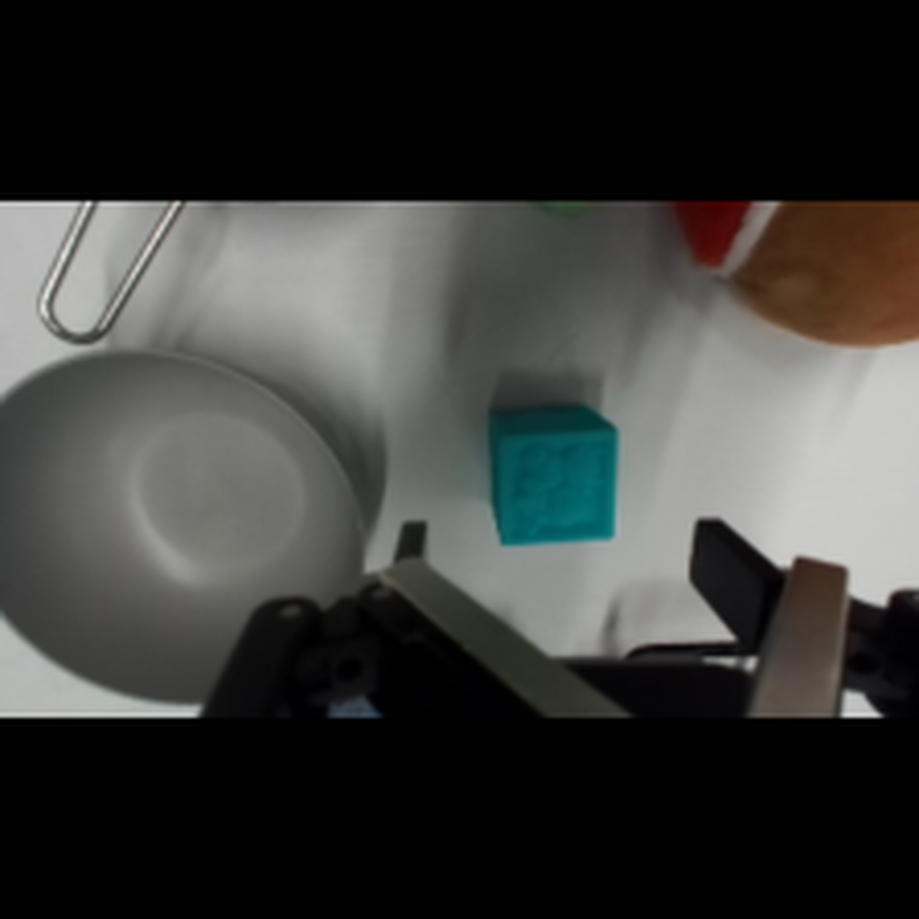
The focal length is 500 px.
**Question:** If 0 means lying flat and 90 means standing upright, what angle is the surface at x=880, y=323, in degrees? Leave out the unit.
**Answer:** 57

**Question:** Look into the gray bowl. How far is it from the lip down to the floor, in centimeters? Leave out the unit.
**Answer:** 5.2

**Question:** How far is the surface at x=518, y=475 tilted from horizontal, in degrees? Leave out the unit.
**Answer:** 2

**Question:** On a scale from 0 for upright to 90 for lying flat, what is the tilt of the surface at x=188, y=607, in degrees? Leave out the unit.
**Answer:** 48

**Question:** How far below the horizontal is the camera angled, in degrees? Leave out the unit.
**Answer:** 74

